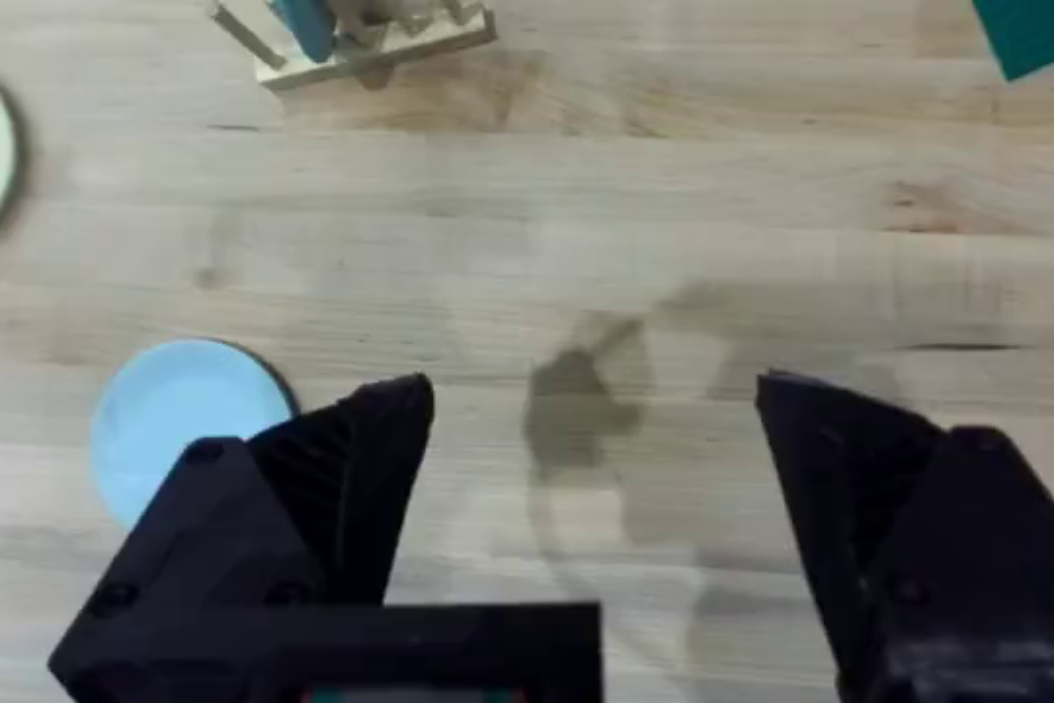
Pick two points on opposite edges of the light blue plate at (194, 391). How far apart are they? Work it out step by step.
Actual size: about 11.0 cm
Opposite edges: (94, 467), (252, 359)
Size in pixels = sqrt((252 - 94)^2 + (467 - 359)^2) = 191 px
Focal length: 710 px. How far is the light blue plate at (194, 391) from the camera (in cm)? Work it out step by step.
Depth = focal length * actual size / size in pixels = 710 * 11.0 / 191 = 40.9 cm
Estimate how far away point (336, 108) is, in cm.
39.1
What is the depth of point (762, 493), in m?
0.371
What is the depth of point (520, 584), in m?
0.379
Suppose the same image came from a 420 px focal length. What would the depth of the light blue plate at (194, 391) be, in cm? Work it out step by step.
Depth = focal length * actual size / size in pixels = 420 * 11.0 / 191 = 24.2 cm
